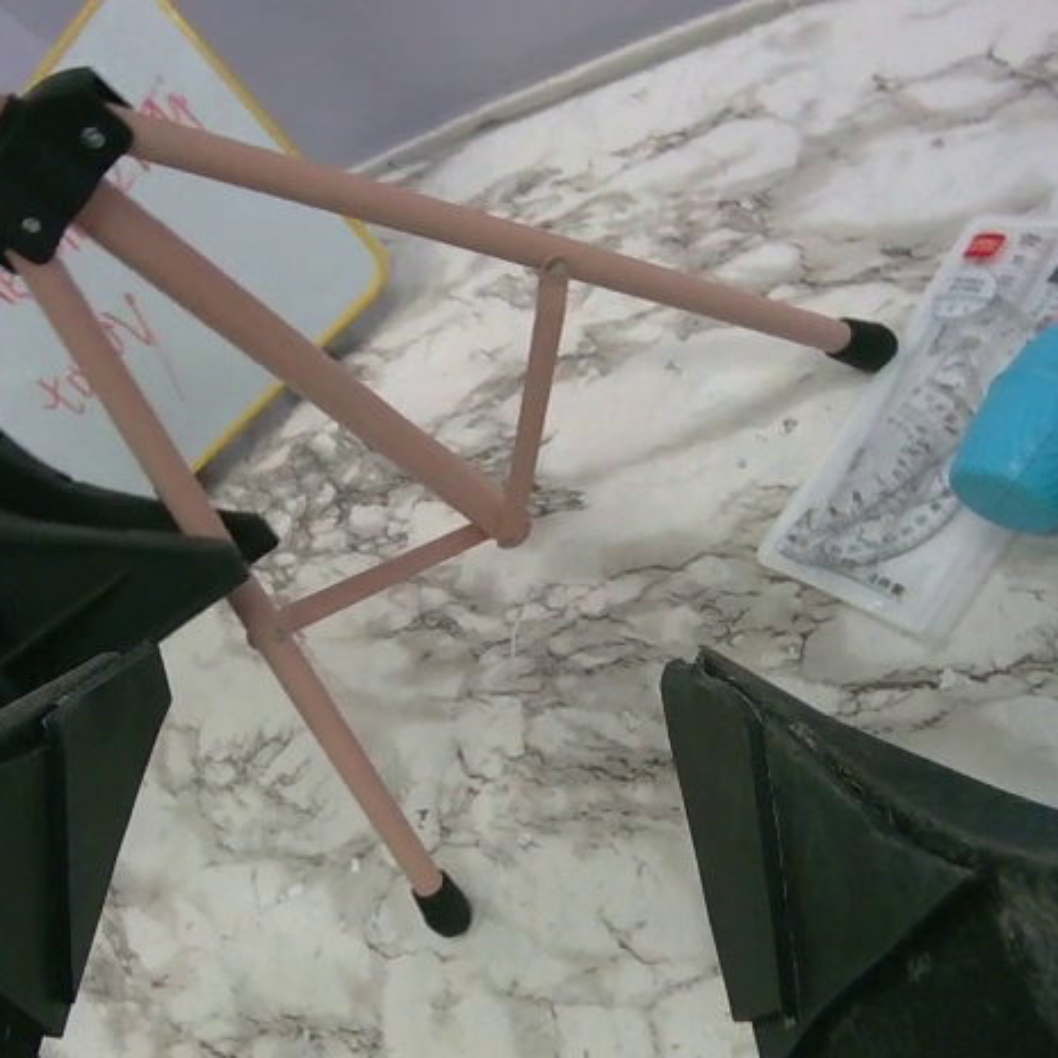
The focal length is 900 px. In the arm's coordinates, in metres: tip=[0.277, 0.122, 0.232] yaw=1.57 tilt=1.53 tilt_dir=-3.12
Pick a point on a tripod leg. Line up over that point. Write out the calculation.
Tripod leg: at (445, 906)
Spot straight below the gripper: (856, 935)
Gap right in the image ≈ -0.156 m
Gap up in the image ≈ 0.036 m
Image right, in the arm's axes = (cos(yaw), sin(yaw)) = (cos(1.57), sin(1.57)) = (0.001, 1.000)
Image up, in the arm's axes = (-sin(yaw), cos(yaw)) = (-1.000, 0.001)
Move = gap right × image right + gap up × image up = -0.156 × (0.001, 1.000) + 0.036 × (-1.000, 0.001) = (-0.036, -0.156) m
New position = tip + move = (0.277, 0.122) + (-0.036, -0.156) = (0.241, -0.034) m
Length of the move = √((-0.036)² + (-0.156)²) = 0.160 m
Lined up before the move (within 0.02 m)? 0.160 ≥ 0.02, so no
